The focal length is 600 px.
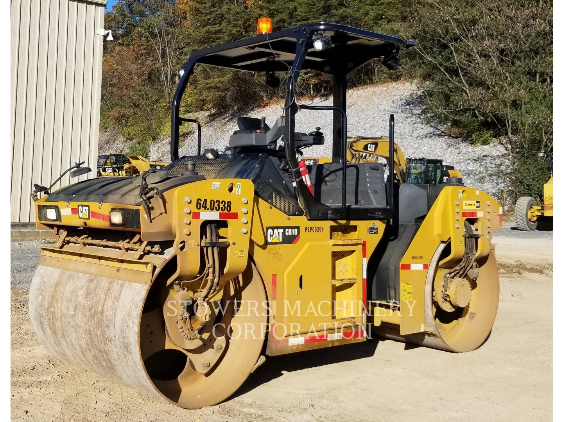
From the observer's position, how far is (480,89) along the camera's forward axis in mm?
23344

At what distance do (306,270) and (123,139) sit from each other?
126ft

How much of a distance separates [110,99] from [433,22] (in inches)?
1038

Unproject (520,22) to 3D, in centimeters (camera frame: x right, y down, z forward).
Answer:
(866, -683, 2195)

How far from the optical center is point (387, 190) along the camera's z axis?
17.4 ft

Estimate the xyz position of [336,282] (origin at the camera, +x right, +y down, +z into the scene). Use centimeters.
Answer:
(45, 58, 488)

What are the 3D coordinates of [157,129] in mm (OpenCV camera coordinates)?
(-8056, -5316, 39250)

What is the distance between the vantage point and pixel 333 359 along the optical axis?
5.66 m

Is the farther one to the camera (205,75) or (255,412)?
(205,75)

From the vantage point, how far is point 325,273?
4.79 m

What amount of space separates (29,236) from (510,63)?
18.2 m

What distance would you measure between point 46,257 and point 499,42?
21.4 m

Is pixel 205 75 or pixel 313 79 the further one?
pixel 205 75

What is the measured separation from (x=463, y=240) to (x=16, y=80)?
36.0 feet

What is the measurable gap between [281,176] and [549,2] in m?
20.8

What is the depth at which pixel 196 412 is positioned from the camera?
13.8 feet

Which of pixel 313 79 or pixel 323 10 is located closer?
pixel 313 79

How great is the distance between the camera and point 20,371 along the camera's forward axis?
16.4 feet

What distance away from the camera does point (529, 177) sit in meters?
20.3

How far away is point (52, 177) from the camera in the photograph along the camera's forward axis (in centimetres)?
1355

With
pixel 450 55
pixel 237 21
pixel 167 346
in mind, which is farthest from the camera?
pixel 237 21

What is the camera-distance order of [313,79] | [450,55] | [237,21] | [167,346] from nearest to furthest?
[167,346] < [313,79] < [450,55] < [237,21]

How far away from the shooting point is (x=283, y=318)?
15.0ft
